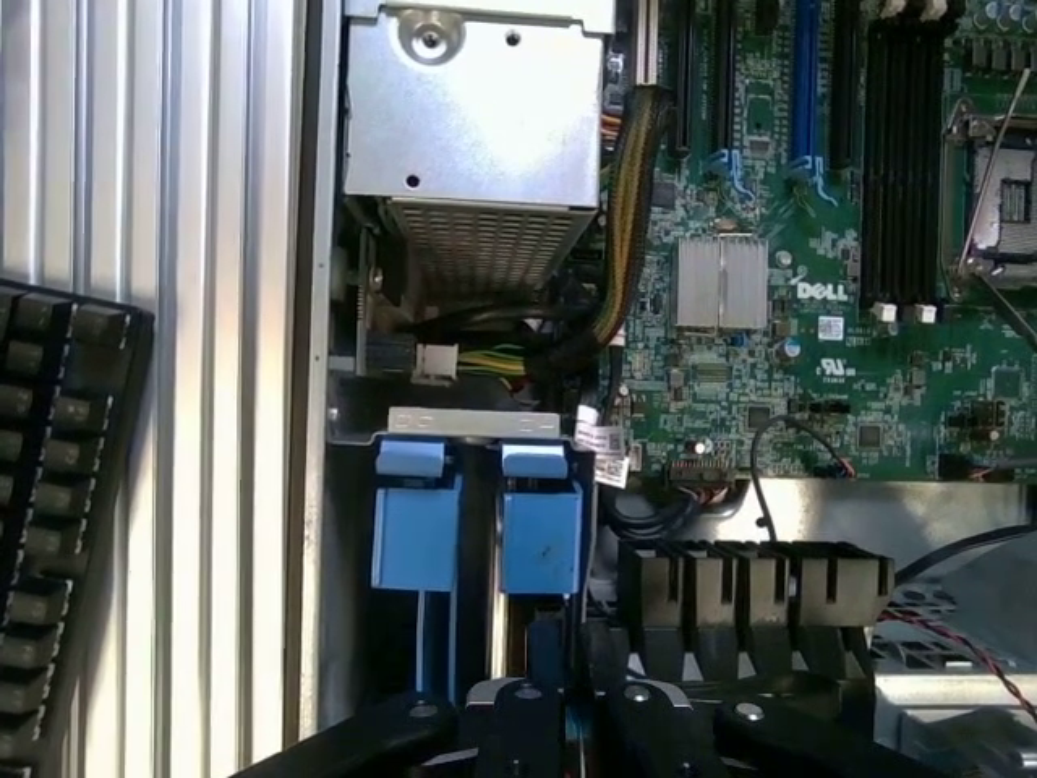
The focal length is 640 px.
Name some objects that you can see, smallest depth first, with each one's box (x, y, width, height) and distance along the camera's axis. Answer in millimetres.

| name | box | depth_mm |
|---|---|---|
| silver heat sink | [344, 0, 270, 303] | 154 |
| black keyboard | [0, 280, 152, 498] | 277 |
| silver heat sink | [671, 235, 99, 96] | 297 |
| green motherboard | [621, 2, 416, 479] | 316 |

